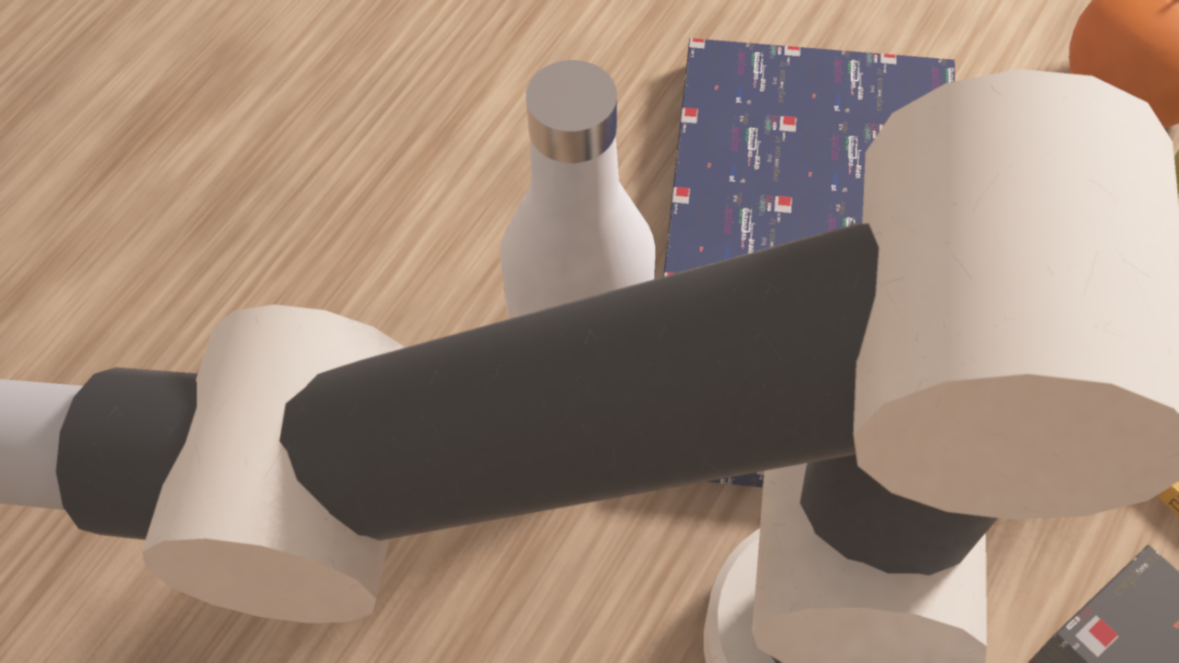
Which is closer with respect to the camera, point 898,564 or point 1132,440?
point 1132,440

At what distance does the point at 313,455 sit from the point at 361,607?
6.2cm

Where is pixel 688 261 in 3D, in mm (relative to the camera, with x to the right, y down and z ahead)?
(48, -34, 659)

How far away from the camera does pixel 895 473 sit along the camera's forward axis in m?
0.331

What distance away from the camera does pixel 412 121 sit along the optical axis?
0.733 m

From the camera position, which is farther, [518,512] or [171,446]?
[171,446]

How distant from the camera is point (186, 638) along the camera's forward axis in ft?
1.943

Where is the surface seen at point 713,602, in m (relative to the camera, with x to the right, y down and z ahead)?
(0.051, 0.112, 0.563)

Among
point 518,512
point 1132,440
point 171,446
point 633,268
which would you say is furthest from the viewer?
point 633,268

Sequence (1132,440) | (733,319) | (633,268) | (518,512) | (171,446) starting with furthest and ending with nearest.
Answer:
(633,268)
(171,446)
(518,512)
(733,319)
(1132,440)

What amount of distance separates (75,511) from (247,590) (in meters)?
0.064

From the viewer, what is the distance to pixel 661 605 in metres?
0.597

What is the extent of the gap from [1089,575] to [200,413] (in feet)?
1.284

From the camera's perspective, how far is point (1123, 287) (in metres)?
0.294

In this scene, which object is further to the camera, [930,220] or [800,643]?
[800,643]

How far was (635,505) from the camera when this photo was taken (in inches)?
24.43

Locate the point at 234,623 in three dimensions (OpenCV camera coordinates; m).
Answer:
(-0.156, 0.128, 0.595)

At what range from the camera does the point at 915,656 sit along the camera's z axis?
449mm

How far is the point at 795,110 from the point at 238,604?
1.283 ft

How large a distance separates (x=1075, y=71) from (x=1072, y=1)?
8.8 cm

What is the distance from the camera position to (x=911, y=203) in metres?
0.322

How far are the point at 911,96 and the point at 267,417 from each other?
417 mm

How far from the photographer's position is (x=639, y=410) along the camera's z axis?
14.05 inches
